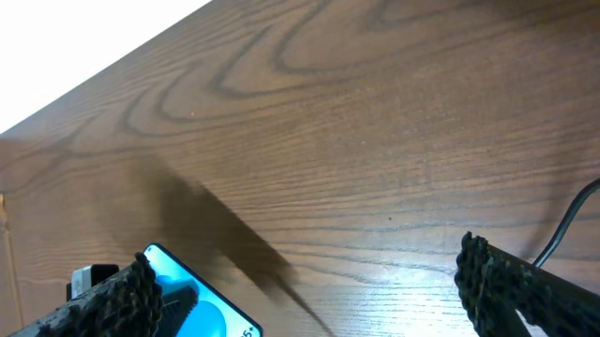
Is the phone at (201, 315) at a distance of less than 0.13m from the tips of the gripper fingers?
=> No.
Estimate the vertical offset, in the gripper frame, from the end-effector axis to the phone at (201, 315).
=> Down: 0.185m.
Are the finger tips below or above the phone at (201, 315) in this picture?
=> Above.
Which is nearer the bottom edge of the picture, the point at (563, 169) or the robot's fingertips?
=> The robot's fingertips.
